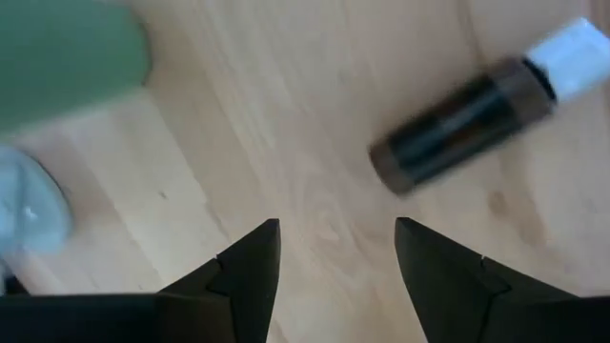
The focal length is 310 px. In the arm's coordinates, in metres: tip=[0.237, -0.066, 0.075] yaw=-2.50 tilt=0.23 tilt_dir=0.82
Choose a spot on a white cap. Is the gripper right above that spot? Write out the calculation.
White cap: at (575, 59)
Spot straight below the gripper: (357, 153)
Error right in the picture ≈ 0.089 m
Error up in the picture ≈ 0.054 m
Picture right, in the arm's axes = (cos(yaw), sin(yaw)) = (cos(-2.50), sin(-2.50)) = (-0.801, -0.598)
Picture up, in the arm's axes = (-sin(yaw), cos(yaw)) = (0.598, -0.801)
Move = error right · picture right + error up · picture up = 0.089 · (-0.801, -0.598) + 0.054 · (0.598, -0.801) = (-0.039, -0.096) m
New position = tip + move = (0.237, -0.066) + (-0.039, -0.096) = (0.198, -0.162) m
Distance to move = √((-0.039)² + (-0.096)²) = 0.104 m
Lined up (within 0.02 m)? 0.104 ≥ 0.02, so no
